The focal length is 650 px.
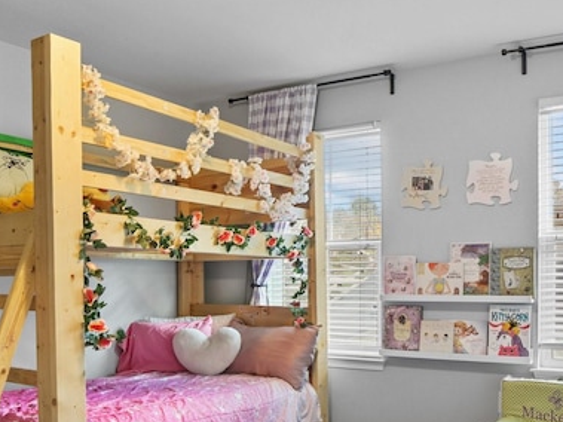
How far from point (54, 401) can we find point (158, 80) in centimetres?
268

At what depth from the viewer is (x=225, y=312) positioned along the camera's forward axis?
4.79m

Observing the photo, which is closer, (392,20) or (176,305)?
(392,20)

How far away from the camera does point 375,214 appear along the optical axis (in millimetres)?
4480

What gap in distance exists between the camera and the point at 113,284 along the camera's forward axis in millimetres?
4550

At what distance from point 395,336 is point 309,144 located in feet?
4.62

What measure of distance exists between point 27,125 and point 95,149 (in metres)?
0.47

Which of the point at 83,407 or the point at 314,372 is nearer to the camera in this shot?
the point at 83,407

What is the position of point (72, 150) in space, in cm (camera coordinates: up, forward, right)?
(26, 282, -90)

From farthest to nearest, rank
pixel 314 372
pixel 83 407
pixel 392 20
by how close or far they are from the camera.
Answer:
pixel 314 372 > pixel 392 20 > pixel 83 407

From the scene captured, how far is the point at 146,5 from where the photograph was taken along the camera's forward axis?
341 cm

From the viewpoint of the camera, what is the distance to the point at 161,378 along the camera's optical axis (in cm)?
402

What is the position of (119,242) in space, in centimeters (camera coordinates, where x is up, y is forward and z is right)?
(-15, 306, -76)

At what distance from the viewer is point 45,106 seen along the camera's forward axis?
2758 mm

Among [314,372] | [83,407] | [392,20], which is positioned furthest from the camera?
[314,372]

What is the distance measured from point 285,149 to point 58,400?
225cm

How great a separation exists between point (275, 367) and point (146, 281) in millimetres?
1305

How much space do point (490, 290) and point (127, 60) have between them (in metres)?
2.75

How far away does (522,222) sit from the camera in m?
3.93

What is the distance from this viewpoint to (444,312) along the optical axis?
4.13 metres

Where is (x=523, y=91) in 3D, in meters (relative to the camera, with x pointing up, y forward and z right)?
(0.74, 3.98, 1.50)

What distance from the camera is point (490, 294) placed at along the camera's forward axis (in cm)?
395

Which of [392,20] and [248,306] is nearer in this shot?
[392,20]
